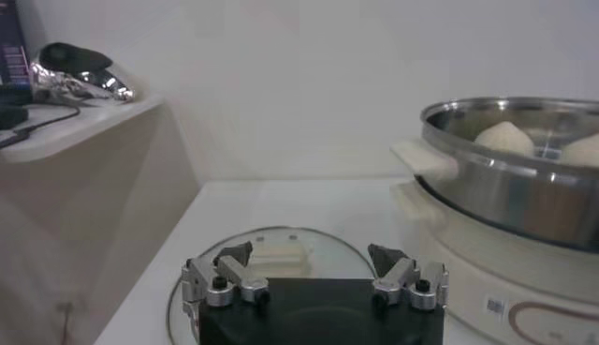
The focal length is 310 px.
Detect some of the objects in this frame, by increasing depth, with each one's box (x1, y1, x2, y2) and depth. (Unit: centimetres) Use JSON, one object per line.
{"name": "shiny silver black object", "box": [418, 98, 599, 252], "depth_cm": 25.3}
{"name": "white electric cooker", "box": [391, 98, 599, 345], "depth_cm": 27.2}
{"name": "glass pot lid", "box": [166, 226, 375, 345], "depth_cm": 39.9}
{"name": "black cable", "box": [0, 103, 80, 149], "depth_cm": 39.9}
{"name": "white steamed bun", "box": [475, 121, 534, 157], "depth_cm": 40.7}
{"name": "shiny silver black object", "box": [30, 43, 136, 107], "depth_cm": 58.4}

